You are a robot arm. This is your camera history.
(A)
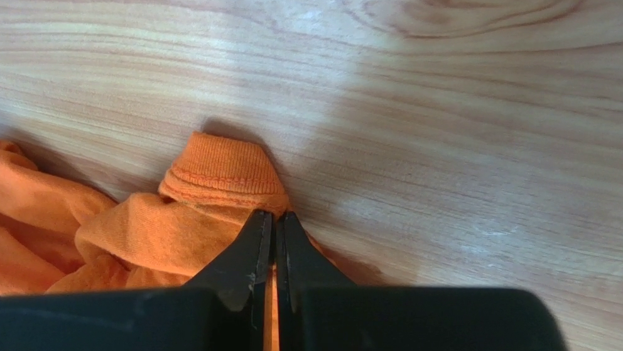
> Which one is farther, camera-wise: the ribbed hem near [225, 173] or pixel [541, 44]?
ribbed hem near [225, 173]
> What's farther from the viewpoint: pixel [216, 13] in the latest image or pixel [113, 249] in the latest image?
pixel [113, 249] in the latest image
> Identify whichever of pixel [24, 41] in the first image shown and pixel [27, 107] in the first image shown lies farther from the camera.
pixel [27, 107] in the first image shown
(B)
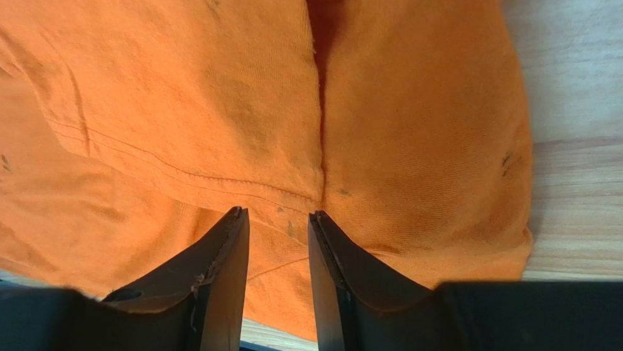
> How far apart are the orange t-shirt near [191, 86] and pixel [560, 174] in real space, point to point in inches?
5.2
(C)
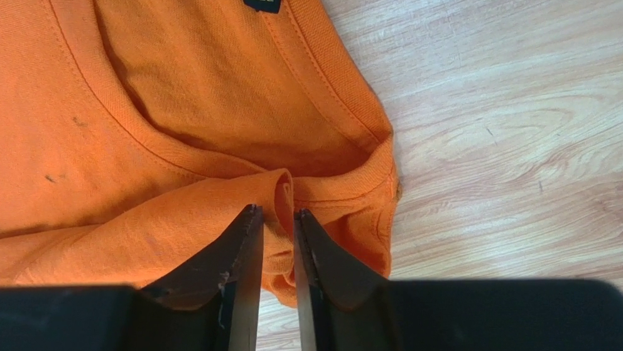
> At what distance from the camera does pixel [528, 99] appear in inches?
6.8
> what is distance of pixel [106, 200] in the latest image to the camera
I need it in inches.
8.2
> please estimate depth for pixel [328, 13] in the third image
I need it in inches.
6.1
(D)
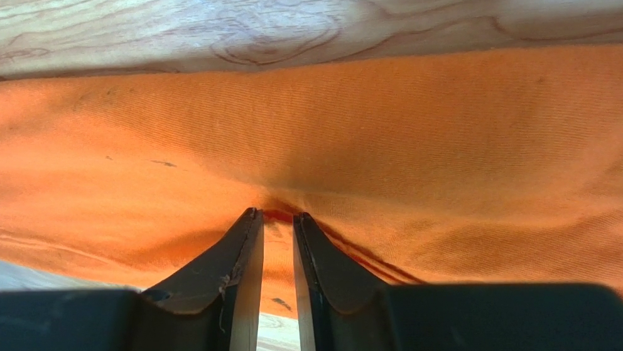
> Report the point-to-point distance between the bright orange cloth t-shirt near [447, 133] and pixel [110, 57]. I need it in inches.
5.0
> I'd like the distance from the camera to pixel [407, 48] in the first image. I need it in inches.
3.7
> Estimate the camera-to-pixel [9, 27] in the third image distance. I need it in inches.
6.2
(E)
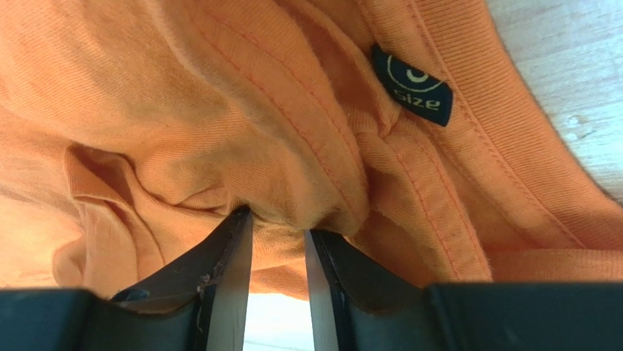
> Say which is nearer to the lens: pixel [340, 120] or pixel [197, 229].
pixel [340, 120]
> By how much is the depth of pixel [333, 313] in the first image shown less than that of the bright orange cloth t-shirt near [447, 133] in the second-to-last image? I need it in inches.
2.9
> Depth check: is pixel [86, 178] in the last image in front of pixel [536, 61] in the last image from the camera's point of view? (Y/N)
N.
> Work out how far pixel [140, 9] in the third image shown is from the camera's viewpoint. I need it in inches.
6.0
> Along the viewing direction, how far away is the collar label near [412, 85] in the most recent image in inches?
3.7
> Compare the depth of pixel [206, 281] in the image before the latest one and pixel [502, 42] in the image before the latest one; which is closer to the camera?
pixel [206, 281] in the image before the latest one
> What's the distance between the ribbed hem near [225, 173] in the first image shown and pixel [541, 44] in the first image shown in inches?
3.8
